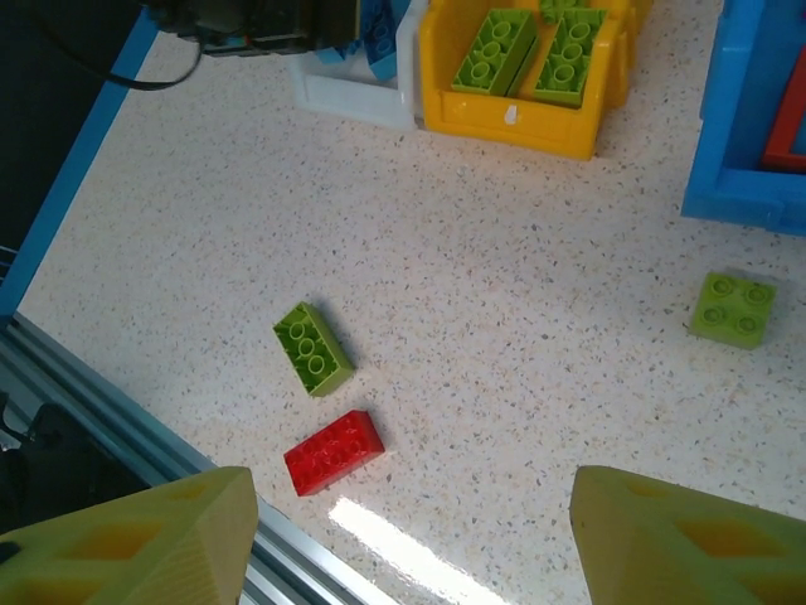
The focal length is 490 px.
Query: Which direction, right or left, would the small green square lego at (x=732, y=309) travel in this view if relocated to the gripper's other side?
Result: left
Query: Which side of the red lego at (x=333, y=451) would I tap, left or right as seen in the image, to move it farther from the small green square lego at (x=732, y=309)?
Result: right
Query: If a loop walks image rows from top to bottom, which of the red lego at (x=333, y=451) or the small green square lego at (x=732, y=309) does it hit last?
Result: the red lego
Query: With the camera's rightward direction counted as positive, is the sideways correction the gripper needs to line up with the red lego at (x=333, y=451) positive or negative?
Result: negative
